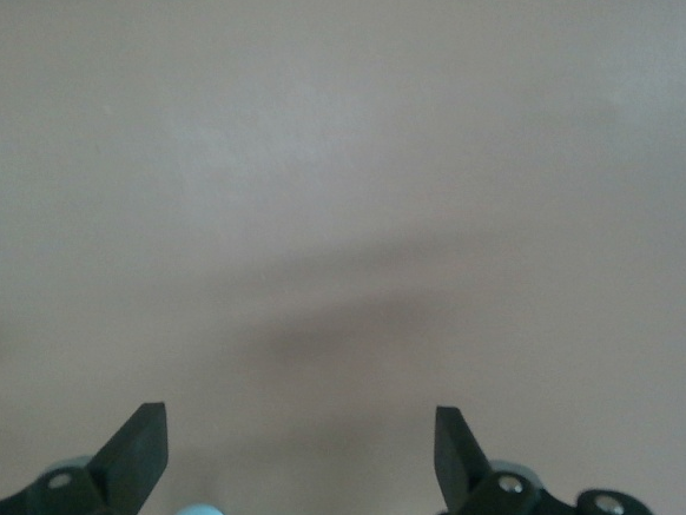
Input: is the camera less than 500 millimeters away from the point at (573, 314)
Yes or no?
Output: No.
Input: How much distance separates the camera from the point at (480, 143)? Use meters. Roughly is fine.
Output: 0.56 meters.
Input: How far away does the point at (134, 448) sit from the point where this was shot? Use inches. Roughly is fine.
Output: 5 inches.
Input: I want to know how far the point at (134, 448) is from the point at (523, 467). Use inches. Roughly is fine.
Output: 25 inches.
